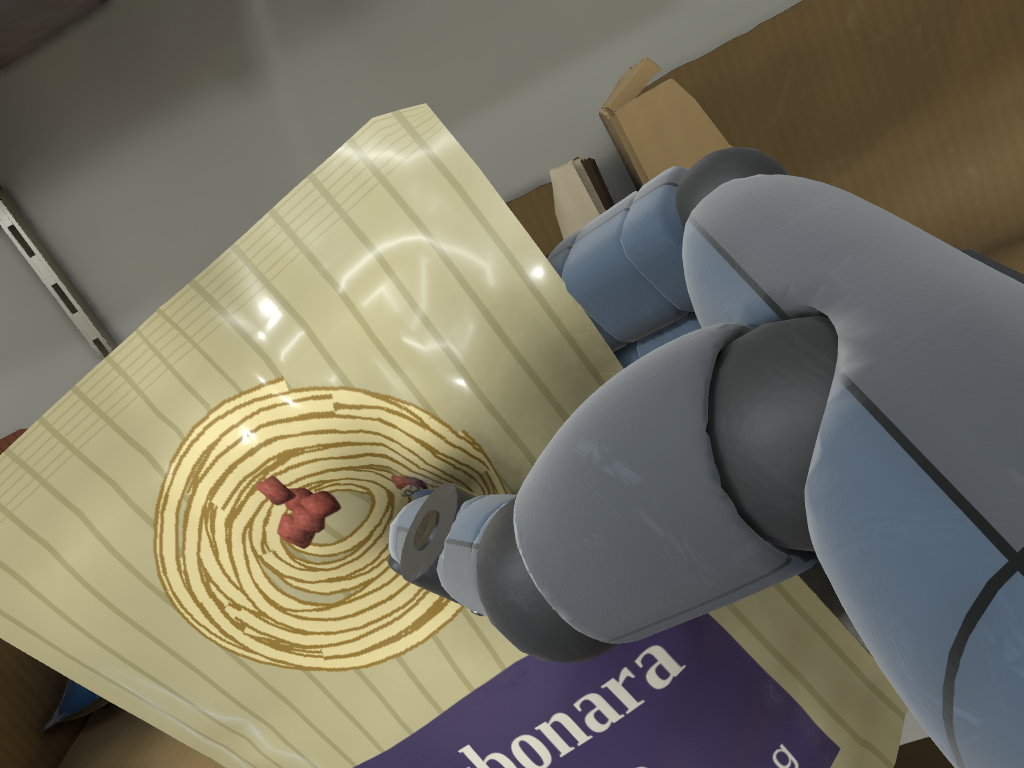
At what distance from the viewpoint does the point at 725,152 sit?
11.3 cm

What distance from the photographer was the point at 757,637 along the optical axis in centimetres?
15.3

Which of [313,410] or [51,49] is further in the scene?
[51,49]

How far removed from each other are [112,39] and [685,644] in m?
0.570

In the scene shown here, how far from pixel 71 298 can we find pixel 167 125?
0.158 m

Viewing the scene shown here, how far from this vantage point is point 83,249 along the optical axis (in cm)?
59.3

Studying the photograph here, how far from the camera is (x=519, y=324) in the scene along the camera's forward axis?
5.16 inches

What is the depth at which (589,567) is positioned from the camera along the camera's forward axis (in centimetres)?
8.4

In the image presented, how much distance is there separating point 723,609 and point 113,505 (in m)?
0.120

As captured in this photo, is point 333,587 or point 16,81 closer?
point 333,587

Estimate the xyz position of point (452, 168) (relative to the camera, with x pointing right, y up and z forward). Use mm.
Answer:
(-10, 36, 130)

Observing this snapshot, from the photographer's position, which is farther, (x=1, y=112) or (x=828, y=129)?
(x=1, y=112)

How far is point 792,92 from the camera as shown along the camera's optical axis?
0.469 m

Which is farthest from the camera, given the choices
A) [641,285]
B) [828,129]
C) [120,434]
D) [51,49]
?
[51,49]

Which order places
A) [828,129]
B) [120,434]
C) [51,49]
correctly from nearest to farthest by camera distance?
1. [120,434]
2. [828,129]
3. [51,49]

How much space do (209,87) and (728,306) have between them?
21.58 inches

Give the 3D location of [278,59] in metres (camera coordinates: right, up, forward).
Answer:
(-0.161, 0.223, 0.532)

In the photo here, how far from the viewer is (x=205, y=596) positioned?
15.3cm

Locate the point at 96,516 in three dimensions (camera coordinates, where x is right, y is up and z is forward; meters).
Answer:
(-0.081, -0.026, 0.150)

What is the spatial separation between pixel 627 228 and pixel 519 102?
450mm

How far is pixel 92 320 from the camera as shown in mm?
606

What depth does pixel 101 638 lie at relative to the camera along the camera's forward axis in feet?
0.511

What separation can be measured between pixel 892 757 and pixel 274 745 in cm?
13.6
